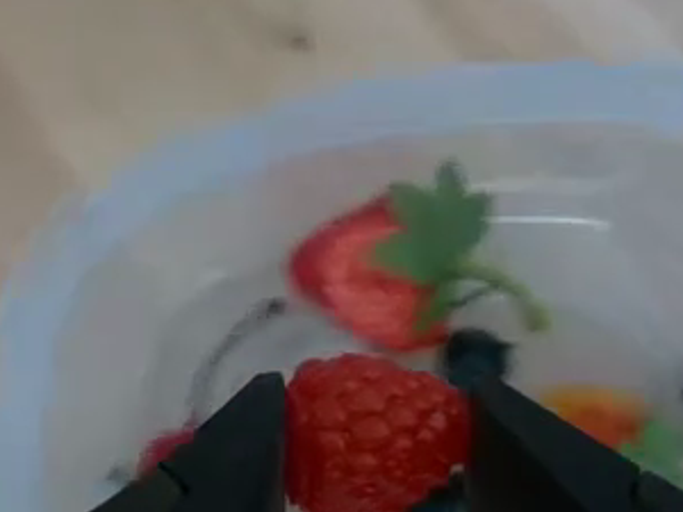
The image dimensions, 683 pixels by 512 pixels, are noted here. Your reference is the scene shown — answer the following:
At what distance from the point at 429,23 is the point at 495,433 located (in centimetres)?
12.1

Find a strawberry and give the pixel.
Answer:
(388, 267)

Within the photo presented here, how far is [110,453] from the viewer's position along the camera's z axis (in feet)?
0.514

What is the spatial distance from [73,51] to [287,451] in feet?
0.416

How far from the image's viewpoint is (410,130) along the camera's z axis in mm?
173

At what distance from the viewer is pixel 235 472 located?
73 mm

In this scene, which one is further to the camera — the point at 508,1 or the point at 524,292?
the point at 508,1

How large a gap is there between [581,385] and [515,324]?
0.065 ft

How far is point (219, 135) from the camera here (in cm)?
17.3

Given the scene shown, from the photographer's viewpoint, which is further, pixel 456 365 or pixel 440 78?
pixel 440 78

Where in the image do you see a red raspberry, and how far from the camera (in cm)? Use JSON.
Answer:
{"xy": [372, 438], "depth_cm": 9.5}

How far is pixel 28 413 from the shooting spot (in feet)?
0.517

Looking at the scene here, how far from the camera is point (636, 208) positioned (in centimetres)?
16.8

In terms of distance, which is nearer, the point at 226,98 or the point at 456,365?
the point at 456,365

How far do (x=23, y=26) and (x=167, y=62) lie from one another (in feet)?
0.122

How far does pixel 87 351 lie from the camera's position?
0.161 metres

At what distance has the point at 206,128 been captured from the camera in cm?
17.4

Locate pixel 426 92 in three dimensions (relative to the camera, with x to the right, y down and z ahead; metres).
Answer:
(0.020, -0.038, 0.175)

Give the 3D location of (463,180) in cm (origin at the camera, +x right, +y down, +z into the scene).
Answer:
(2.8, -1.7, 17.1)
